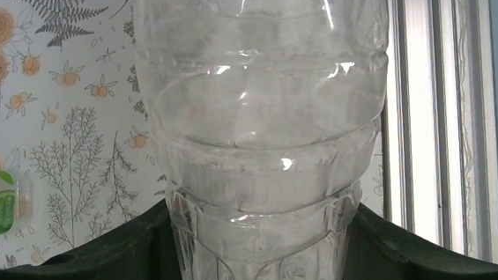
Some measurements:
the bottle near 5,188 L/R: Left.
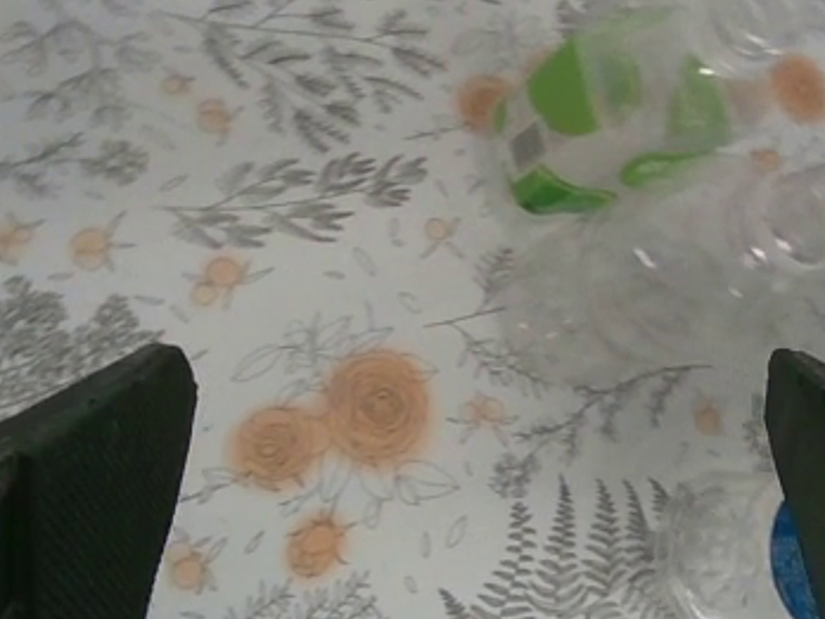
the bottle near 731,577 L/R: Right.
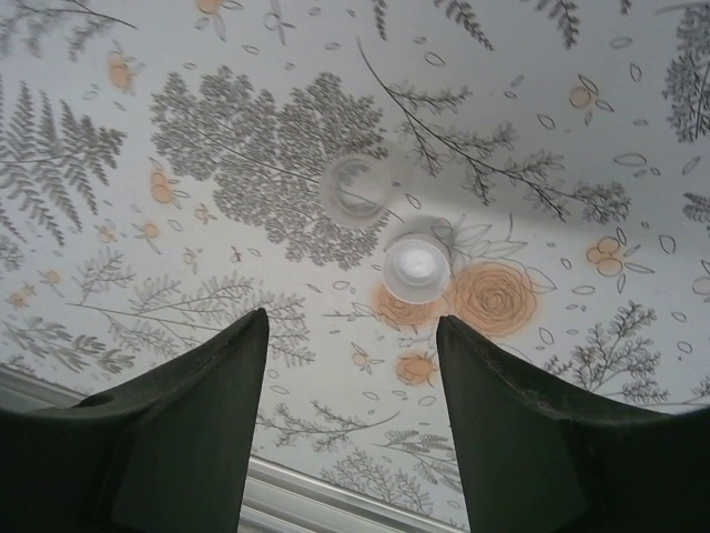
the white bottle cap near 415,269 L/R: Right.
